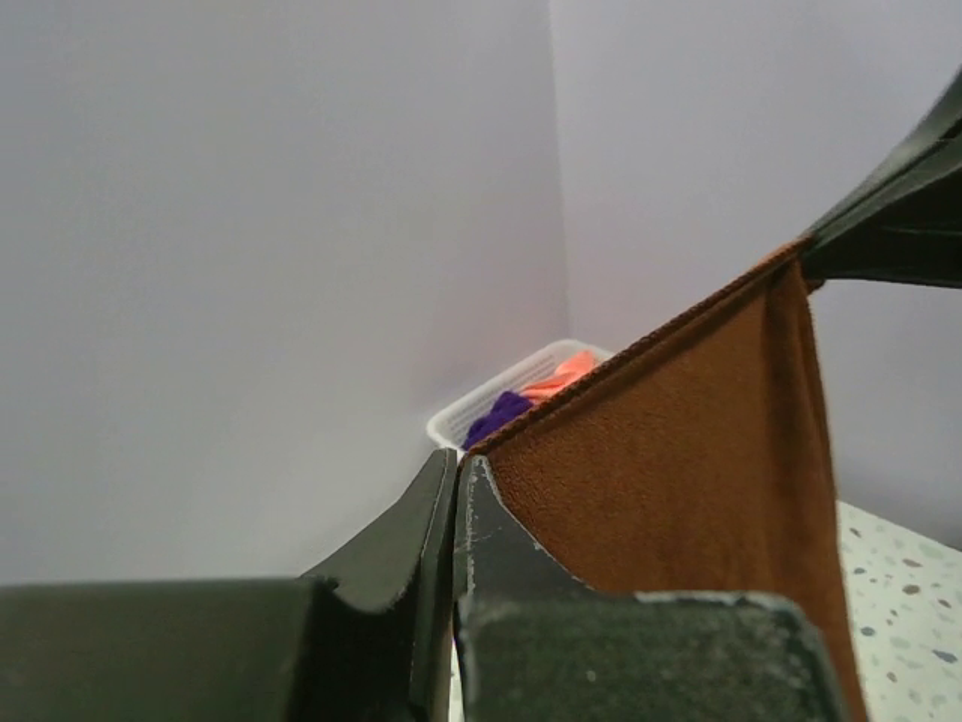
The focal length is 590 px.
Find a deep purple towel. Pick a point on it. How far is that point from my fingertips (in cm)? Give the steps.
Where the fingertips would meet: at (458, 463), depth ≈ 14.8 cm
Deep purple towel: at (502, 406), depth ≈ 97.5 cm
Ahead = object depth − fingertip depth = 97.5 − 14.8 = 82.7 cm
Right of the fingertips ≈ 2.8 cm
Down from the fingertips ≈ 4.3 cm
Straight-line distance = √(ahead² + right² + down²) = √(82.7² + 2.8² + 4.3²) = 82.9 cm
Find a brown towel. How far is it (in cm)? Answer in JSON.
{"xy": [672, 473], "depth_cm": 22.2}
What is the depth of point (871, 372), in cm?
77.4
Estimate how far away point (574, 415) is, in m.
0.189
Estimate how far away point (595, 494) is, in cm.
19.3
